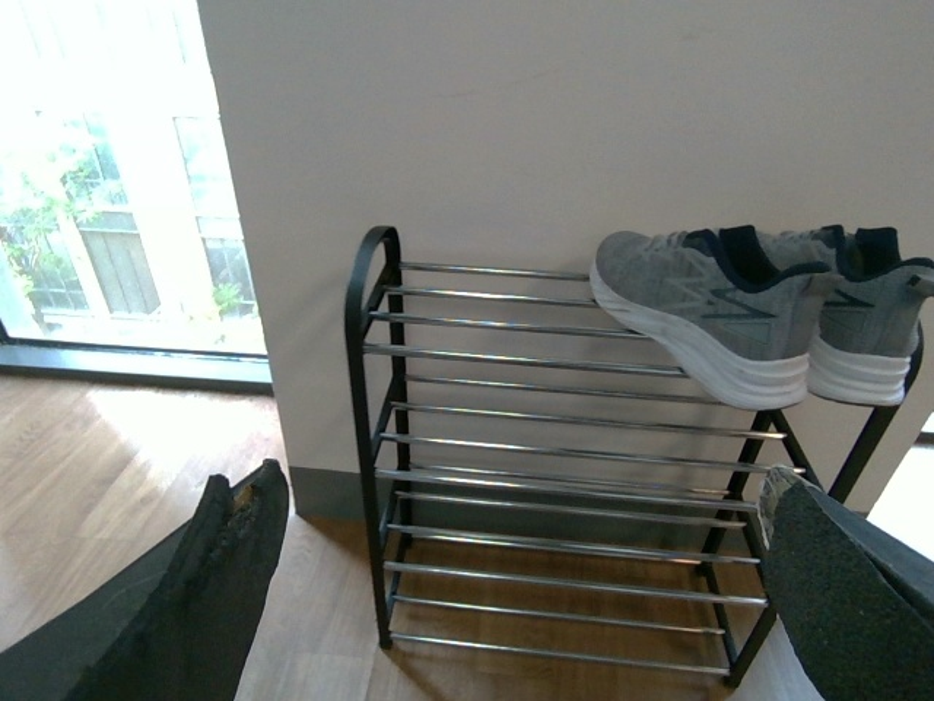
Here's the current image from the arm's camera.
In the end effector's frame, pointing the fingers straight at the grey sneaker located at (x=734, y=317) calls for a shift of 18.2 cm to the right and 11.0 cm down.
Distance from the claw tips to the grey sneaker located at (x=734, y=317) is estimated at 36.2 cm.
